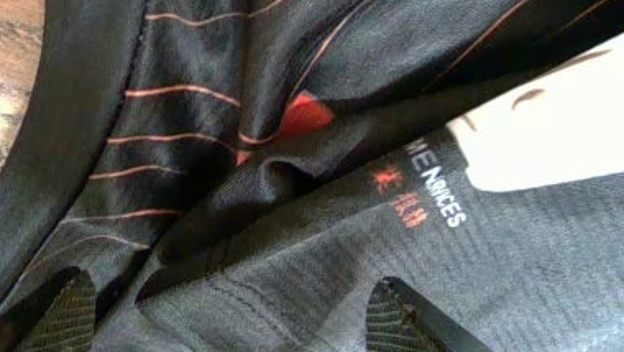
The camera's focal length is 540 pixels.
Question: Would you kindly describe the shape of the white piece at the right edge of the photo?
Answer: It is a flat piece with straight edges and a rounded corner.

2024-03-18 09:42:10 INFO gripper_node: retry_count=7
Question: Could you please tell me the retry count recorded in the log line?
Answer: The recorded retry count is 7.

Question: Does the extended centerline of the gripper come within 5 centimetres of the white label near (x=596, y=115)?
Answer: no

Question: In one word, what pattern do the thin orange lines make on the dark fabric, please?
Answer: Stripes

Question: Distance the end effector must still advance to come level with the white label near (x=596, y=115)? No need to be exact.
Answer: 1 centimetre

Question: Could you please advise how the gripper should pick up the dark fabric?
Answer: Gently pinch a raised fold.

